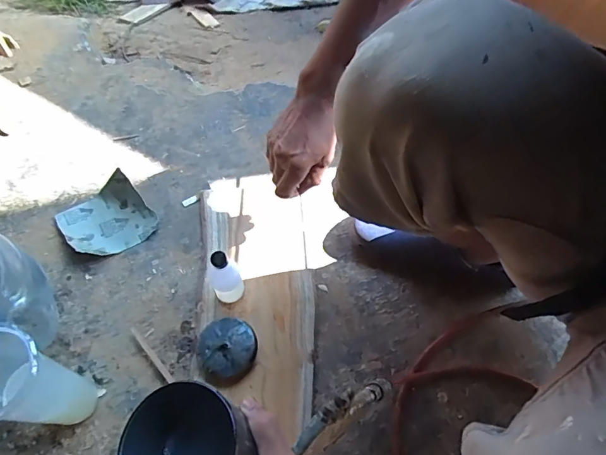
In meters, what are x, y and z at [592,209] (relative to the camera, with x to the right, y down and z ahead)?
(0.197, -0.012, 0.297)

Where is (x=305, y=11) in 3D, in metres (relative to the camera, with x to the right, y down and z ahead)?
(0.006, -0.573, 1.162)

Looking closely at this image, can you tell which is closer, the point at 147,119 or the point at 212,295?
the point at 212,295

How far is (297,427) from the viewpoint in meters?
0.54

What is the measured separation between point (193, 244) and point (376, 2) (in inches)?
16.88

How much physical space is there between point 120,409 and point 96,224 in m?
0.29

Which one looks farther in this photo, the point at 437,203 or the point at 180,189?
the point at 180,189

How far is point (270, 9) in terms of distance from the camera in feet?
3.81

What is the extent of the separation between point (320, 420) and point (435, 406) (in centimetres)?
25.8

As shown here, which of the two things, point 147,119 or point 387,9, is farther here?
point 147,119

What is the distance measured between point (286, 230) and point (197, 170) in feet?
0.67

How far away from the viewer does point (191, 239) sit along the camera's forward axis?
27.25 inches

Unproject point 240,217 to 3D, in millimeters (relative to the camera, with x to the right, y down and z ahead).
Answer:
(-99, -17, 697)

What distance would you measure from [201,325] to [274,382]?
133mm

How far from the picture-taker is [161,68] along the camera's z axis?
0.91 metres

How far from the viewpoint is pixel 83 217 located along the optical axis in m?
0.71

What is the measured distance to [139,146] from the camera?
0.79 meters

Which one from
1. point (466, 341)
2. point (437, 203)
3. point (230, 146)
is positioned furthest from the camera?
point (230, 146)

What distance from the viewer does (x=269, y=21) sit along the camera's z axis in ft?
3.77

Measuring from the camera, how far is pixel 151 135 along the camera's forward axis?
0.80 meters

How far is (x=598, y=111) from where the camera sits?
262 millimetres

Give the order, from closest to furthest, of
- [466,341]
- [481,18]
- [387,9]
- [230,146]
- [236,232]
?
[481,18] < [387,9] < [466,341] < [236,232] < [230,146]

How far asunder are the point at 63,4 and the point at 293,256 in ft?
2.98
